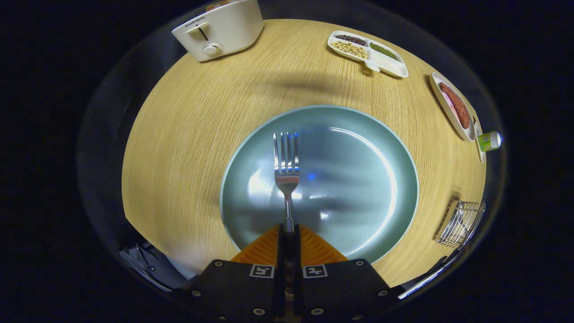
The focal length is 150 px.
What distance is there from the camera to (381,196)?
0.147m

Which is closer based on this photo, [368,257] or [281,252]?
[281,252]

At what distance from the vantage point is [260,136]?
138 mm

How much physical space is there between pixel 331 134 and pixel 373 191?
90mm

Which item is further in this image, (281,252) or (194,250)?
(194,250)

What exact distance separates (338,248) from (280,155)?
14.4cm

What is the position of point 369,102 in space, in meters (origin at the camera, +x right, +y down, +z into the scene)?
(0.109, -0.103, 0.166)

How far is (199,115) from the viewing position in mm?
176

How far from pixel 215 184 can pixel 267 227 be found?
89 millimetres

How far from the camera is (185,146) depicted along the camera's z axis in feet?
0.574

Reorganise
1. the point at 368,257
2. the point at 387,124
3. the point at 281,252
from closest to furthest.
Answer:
the point at 281,252, the point at 368,257, the point at 387,124

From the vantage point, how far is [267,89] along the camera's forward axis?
17.4 cm

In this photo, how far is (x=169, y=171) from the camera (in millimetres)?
175

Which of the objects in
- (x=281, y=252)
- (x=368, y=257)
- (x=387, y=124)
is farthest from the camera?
(x=387, y=124)

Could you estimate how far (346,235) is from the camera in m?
0.149

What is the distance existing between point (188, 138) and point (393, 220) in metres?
0.305

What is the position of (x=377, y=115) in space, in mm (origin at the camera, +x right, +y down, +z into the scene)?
(118, -82, 164)

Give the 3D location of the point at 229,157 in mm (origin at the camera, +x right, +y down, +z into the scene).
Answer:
(-75, -14, 169)

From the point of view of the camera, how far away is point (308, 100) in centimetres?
17.0

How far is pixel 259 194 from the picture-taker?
0.152 metres

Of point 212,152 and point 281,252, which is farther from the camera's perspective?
point 212,152

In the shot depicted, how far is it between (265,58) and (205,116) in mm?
151

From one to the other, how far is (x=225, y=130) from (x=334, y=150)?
13.7 cm
